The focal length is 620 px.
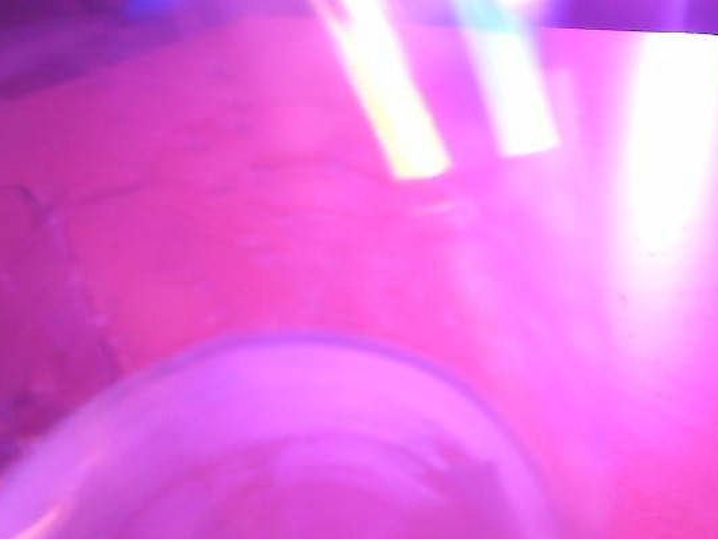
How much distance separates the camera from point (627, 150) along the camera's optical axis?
1.253ft

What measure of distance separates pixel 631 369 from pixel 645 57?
1.237 feet

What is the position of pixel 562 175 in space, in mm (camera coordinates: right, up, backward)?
(123, 57, -369)

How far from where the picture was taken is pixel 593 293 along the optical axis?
0.908ft

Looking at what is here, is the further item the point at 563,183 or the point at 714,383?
the point at 563,183

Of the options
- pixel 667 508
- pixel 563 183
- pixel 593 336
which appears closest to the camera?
pixel 667 508

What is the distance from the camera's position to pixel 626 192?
13.47 inches

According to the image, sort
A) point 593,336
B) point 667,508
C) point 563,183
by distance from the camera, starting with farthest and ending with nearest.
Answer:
point 563,183 > point 593,336 > point 667,508

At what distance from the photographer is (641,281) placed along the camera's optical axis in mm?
277

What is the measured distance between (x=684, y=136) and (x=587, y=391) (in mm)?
235

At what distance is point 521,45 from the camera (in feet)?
1.928

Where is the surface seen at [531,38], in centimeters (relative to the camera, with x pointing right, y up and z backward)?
(16.8, 22.4, -60.0)

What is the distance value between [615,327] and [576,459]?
71mm

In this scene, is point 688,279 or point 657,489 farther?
point 688,279

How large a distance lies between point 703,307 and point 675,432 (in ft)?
0.241

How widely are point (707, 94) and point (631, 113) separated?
6.0 cm

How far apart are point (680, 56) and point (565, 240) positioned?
28.9cm

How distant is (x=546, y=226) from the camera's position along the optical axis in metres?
0.333

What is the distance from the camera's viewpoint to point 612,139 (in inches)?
15.65

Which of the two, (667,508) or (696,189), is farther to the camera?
(696,189)

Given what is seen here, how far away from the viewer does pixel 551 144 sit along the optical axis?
0.406m

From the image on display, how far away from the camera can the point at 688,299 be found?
26.2 cm

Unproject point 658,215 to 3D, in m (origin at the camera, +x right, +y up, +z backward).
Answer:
(0.157, 0.028, -0.318)
